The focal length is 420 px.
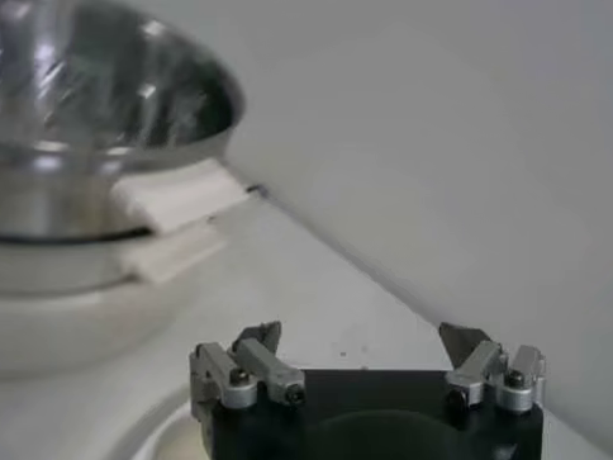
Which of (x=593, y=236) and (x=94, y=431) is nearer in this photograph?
(x=94, y=431)

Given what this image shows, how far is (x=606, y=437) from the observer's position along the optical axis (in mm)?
498

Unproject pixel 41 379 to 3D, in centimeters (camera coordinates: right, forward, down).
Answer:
(-20.2, 33.3, 11.4)

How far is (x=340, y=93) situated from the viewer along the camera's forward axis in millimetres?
588

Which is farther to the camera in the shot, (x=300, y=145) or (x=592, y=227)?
(x=300, y=145)

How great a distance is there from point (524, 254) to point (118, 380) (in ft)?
1.494

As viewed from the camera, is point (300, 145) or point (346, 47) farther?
point (300, 145)

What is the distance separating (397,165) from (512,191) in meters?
0.157

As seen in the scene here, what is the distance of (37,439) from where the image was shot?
307 mm

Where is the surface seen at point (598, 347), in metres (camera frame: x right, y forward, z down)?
(0.353, 0.468, 0.143)

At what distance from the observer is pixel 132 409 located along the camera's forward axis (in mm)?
340

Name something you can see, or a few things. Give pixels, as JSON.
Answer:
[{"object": "white side handle", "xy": [174, 200]}]

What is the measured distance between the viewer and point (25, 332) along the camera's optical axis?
0.353 m

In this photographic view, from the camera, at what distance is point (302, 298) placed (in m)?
0.485

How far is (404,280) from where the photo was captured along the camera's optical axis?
0.579 m

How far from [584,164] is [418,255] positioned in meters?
0.237

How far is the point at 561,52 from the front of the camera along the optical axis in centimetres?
39.8

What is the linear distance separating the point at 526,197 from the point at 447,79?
0.558ft
